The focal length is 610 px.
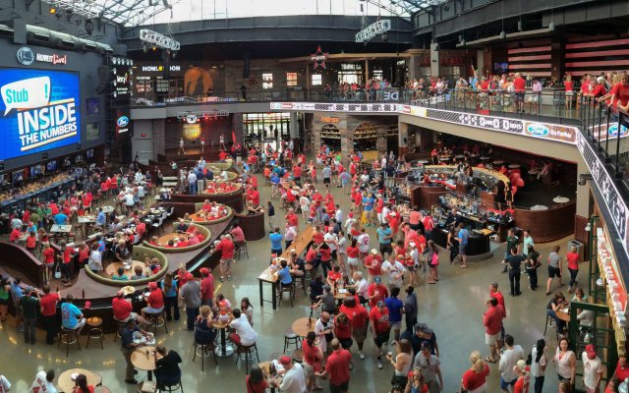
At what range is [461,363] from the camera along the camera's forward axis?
11461 millimetres

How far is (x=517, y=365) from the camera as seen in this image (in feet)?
29.7

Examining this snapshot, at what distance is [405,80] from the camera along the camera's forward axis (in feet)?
144

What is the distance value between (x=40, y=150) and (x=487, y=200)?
18.1 meters

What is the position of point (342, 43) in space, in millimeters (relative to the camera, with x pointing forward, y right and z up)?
(39812, 1833, 10004)

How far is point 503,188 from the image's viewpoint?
2119 centimetres

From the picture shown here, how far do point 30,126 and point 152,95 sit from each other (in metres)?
17.1

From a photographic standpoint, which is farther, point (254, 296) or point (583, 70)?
point (583, 70)

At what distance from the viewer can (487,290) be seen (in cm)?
1518

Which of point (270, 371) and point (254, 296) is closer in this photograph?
point (270, 371)

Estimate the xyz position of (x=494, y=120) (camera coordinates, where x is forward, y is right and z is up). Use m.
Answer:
(19.95, 5.92, 2.50)

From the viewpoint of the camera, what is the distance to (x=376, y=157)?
36.1 m

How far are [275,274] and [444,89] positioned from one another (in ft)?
46.1

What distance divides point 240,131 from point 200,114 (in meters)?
4.49

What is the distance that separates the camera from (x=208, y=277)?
13516 mm

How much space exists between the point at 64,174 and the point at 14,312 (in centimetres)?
1648

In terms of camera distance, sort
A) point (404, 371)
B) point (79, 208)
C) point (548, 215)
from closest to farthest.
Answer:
point (404, 371) → point (548, 215) → point (79, 208)

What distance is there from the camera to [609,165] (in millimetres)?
9188

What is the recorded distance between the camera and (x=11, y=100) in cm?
2297

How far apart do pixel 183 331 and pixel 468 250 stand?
8416mm

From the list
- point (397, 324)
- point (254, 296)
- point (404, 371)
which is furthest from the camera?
point (254, 296)

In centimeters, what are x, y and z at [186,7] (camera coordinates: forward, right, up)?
(3706, -782, 1153)
